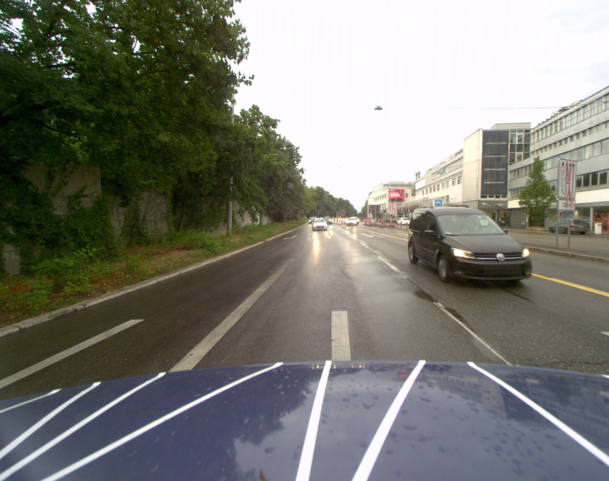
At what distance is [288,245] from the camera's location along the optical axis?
55.9 ft

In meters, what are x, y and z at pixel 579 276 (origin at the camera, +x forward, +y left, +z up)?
(6.77, -7.30, -0.97)

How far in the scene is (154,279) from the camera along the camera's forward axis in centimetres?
839

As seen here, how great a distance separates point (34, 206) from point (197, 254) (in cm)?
502

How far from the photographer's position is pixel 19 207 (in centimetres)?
803

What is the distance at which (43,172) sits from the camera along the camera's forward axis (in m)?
7.51

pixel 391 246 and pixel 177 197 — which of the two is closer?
pixel 391 246

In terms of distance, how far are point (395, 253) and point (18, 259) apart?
1219cm

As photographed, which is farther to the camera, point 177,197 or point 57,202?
point 177,197

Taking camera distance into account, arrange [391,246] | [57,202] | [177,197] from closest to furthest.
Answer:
[57,202]
[391,246]
[177,197]

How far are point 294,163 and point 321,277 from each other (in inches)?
1378

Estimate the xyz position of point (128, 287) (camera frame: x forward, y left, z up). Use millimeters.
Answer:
(7515, 4358, -1145)

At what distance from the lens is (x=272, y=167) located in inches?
1158

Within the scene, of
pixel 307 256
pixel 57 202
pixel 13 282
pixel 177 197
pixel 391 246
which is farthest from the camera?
pixel 177 197

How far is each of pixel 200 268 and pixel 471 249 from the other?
27.7ft

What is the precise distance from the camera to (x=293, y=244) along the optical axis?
18155mm

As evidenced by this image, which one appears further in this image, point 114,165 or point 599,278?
point 114,165

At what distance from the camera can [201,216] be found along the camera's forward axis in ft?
62.2

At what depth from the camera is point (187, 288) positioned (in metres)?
7.69

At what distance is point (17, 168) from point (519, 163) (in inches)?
2398

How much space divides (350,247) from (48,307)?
11.5 m

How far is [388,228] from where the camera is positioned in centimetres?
3483

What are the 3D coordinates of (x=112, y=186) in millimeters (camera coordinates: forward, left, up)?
(11108, 7178, 2099)
